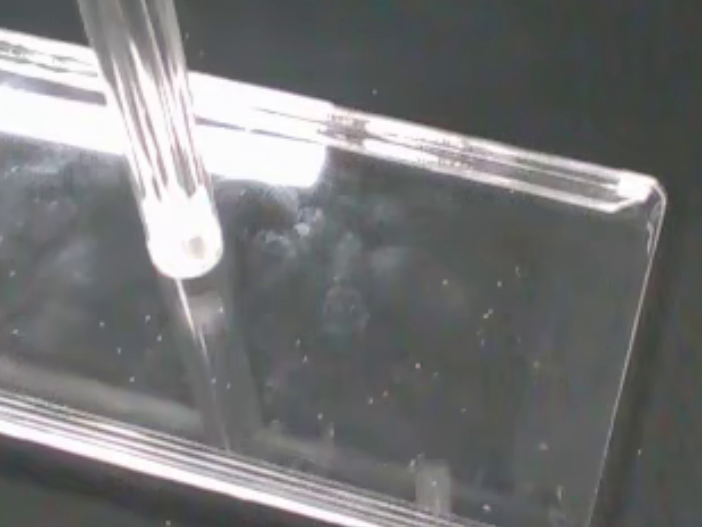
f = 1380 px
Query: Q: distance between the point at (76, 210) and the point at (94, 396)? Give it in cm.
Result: Approx. 4.8 centimetres
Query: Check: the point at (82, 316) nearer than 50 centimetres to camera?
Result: Yes
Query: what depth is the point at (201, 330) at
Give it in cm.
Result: Approx. 29.6 centimetres
